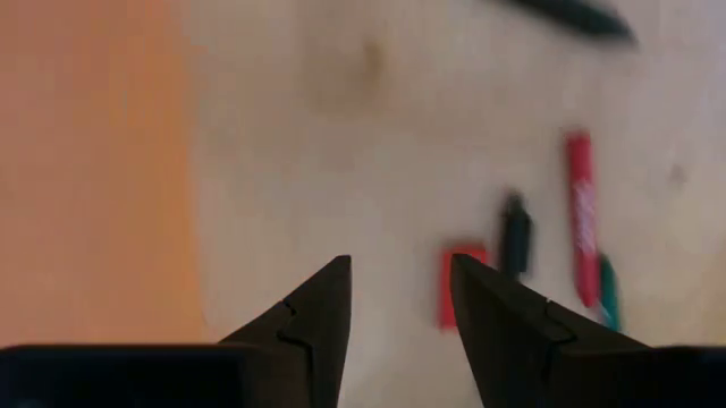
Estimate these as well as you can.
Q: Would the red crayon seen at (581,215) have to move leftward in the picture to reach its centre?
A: Yes
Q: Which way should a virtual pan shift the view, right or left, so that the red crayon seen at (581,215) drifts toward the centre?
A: Right
